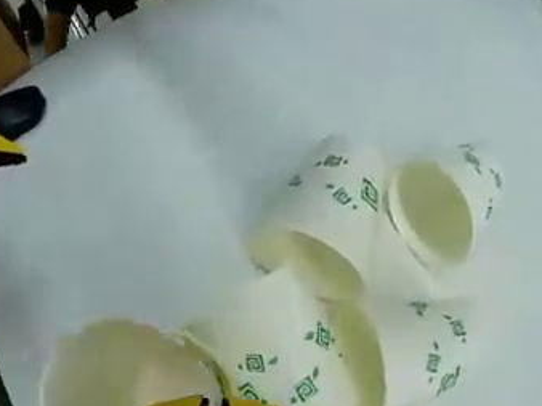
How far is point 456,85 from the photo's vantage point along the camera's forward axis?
12.35 inches

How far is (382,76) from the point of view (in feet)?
1.010

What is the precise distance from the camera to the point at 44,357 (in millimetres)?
182

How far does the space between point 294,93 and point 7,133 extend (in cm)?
28.5

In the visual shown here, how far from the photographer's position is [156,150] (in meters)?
0.259

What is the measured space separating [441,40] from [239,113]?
0.289 meters

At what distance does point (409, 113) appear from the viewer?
28.8 centimetres

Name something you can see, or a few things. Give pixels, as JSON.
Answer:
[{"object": "upright cup", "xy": [117, 376]}]

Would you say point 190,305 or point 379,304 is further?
point 190,305

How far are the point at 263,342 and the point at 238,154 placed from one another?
0.154 m

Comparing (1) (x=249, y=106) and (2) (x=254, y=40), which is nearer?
(1) (x=249, y=106)

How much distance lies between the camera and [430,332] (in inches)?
5.81

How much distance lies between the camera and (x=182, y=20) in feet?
1.122

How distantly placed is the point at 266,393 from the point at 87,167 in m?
0.225

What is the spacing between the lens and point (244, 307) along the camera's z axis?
14.9 cm

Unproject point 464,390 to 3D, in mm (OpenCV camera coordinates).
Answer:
(148, 129, 188)

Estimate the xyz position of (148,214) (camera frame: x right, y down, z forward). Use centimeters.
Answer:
(-8.9, 0.8, 23.4)

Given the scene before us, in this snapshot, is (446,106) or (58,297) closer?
(58,297)
